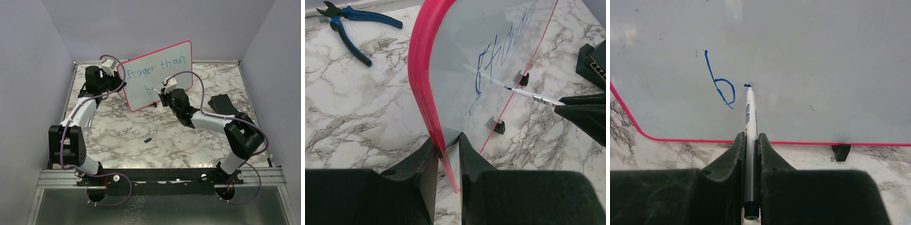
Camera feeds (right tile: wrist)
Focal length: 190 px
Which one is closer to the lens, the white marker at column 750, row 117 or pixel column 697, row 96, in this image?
Should be the white marker at column 750, row 117.

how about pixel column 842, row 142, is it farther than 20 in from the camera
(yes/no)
No.

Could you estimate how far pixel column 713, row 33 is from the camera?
16.8 cm or so.

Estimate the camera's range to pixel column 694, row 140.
Around 26.9 cm.

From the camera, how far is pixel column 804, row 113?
About 22.9 cm from the camera.

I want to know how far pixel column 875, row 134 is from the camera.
Roughly 24.9 cm from the viewpoint.

